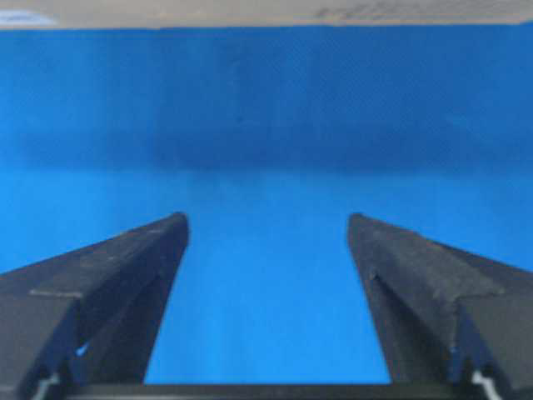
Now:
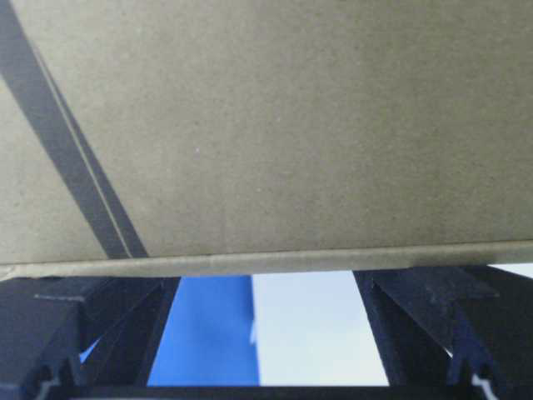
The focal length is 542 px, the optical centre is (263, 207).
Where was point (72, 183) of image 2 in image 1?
out of view
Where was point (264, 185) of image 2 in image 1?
out of view
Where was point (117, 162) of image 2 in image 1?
out of view
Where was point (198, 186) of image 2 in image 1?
out of view
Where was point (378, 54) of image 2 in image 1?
out of view
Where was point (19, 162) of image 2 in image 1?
out of view
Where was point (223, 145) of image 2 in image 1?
out of view
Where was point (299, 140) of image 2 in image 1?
out of view
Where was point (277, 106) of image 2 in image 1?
out of view
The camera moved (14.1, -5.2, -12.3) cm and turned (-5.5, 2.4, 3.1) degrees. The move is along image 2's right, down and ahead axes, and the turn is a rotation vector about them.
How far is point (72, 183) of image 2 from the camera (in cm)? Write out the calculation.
Same point in image 1: out of view, so can't triangulate
Estimated depth: about 9.9 cm
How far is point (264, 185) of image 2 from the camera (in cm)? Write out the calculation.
Same point in image 1: out of view, so can't triangulate
Estimated depth: about 9.9 cm
